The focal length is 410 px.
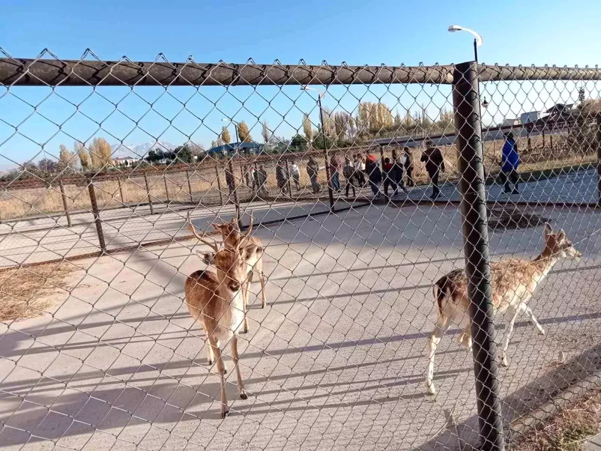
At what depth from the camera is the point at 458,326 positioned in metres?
3.93

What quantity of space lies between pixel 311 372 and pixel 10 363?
3.58 m

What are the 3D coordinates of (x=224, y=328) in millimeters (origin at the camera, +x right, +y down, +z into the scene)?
(-628, 856, 3383)

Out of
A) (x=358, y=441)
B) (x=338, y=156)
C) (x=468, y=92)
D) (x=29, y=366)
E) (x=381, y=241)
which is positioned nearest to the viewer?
(x=468, y=92)

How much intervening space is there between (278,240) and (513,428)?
7749 millimetres

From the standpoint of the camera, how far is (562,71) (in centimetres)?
309

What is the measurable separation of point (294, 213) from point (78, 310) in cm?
947

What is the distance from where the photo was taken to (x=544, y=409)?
9.02 feet

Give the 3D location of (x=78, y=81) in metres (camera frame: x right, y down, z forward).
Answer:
(-0.81, -0.53, 1.50)

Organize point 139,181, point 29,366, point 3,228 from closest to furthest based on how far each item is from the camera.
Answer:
1. point 29,366
2. point 3,228
3. point 139,181

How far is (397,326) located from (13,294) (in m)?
6.60

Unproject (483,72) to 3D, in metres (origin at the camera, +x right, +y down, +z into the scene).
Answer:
(1.10, -0.92, 2.46)

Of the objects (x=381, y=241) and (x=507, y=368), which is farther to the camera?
(x=381, y=241)

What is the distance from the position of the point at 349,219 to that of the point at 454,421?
9118 mm

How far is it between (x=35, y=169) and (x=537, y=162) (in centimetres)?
1707

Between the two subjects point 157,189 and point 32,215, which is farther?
point 157,189

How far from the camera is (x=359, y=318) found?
480cm

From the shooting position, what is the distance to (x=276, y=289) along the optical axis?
652cm

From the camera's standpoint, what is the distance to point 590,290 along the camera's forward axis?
4.86m

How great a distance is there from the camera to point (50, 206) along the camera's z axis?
21.3 metres

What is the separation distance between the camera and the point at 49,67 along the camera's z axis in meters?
1.42

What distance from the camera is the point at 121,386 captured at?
3826mm
